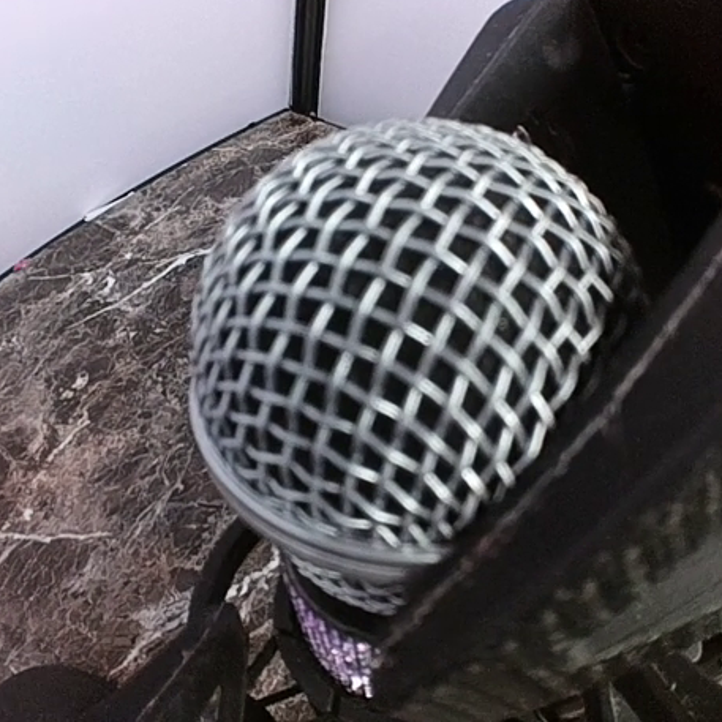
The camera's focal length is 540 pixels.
Looking at this photo, what's the depth of the microphone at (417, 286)?
[A] 2.2 centimeters [B] 5.8 centimeters [C] 3.6 centimeters
[C] 3.6 centimeters
In the eye-in-hand camera, how far vertically is the microphone from the gripper's approach line?
[A] 7.6 centimeters down [B] 7.6 centimeters up
[B] 7.6 centimeters up
